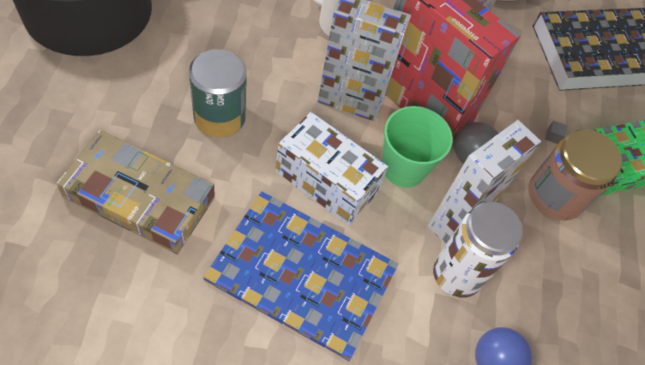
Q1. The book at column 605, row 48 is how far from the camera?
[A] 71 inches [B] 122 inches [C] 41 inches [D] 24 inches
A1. [C] 41 inches

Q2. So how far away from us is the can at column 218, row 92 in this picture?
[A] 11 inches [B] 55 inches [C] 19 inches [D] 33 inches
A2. [D] 33 inches

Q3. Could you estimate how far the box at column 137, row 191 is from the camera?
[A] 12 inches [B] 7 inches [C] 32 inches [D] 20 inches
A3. [C] 32 inches

